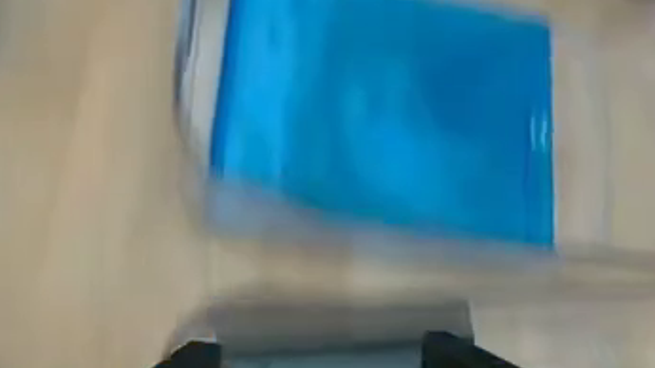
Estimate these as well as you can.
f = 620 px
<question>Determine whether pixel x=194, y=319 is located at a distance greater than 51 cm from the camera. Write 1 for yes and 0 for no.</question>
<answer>0</answer>
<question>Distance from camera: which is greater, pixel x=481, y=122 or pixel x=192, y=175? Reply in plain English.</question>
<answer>Pixel x=481, y=122 is farther.</answer>
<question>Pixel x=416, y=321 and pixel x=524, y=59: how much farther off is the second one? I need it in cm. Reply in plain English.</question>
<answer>Roughly 5.7 cm farther from the camera.</answer>
